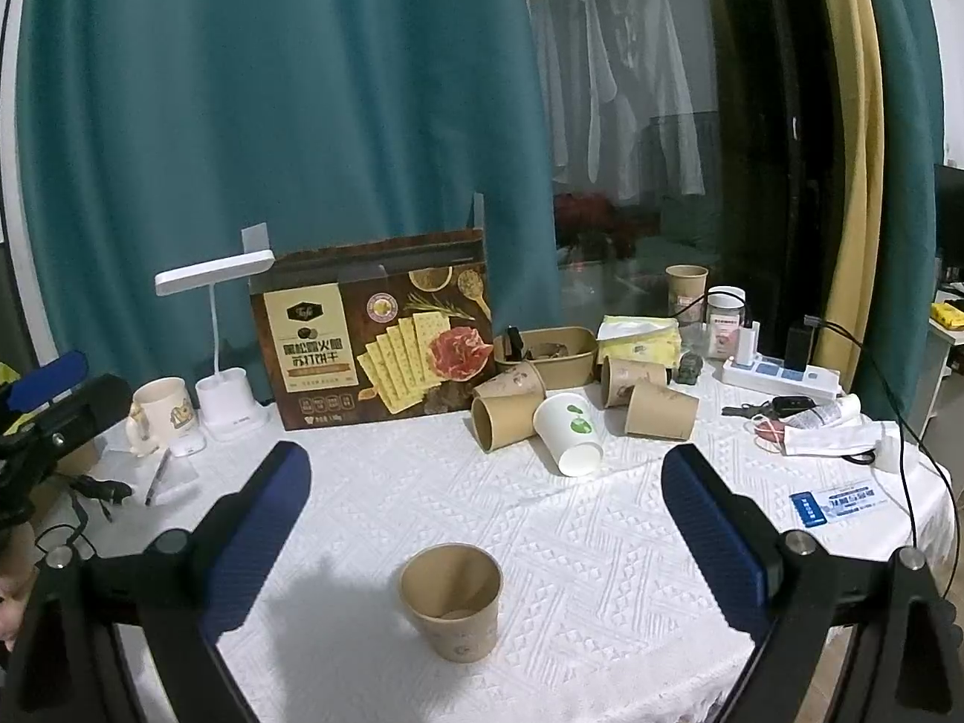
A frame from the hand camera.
Input: Which is further off, the brown paper cup at (449, 588) or the white cup at (565, 420)?
Output: the white cup
Input: Measure the straight-line distance from the white cup at (565, 420) to the brown paper cup at (449, 588).
Output: around 9.4 inches
Input: Does the white cup at (565, 420) fit in 1 inch of space side to side? Reply YES or NO.
Output: NO
